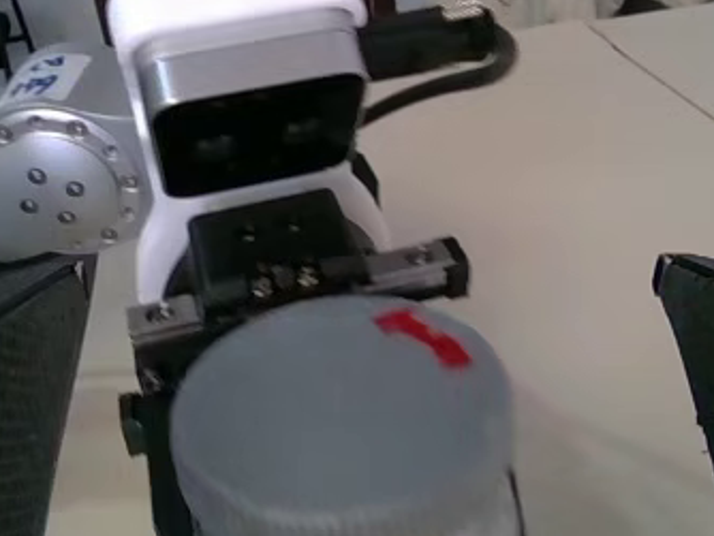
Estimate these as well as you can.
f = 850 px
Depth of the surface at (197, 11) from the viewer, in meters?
0.149
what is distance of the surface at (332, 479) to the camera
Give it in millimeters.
98
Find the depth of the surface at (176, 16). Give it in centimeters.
14.9
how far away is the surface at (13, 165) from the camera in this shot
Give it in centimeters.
24.8
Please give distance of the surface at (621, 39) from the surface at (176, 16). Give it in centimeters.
61.6
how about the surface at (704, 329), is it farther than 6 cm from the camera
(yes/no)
Yes.
